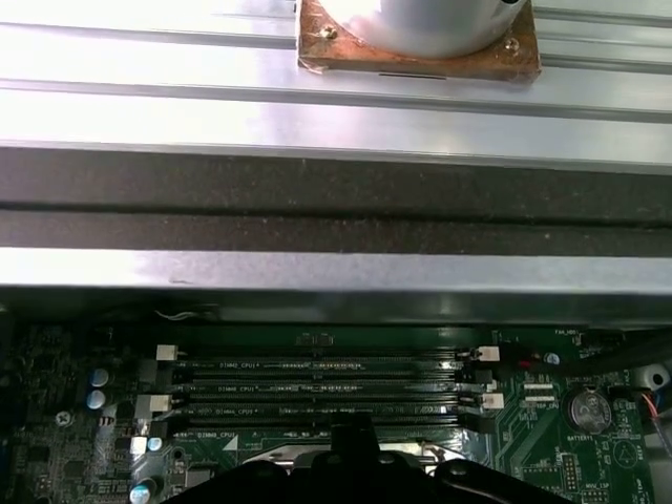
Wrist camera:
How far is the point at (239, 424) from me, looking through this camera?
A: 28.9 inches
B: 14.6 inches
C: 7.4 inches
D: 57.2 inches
C

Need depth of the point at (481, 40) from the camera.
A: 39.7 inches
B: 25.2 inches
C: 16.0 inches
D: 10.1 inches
D

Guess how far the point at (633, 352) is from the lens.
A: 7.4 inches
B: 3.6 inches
A

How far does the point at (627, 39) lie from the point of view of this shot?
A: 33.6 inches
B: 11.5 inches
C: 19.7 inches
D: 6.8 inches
B

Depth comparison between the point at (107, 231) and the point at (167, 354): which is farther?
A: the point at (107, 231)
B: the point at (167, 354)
B

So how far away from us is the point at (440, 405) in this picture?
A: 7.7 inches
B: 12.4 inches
A

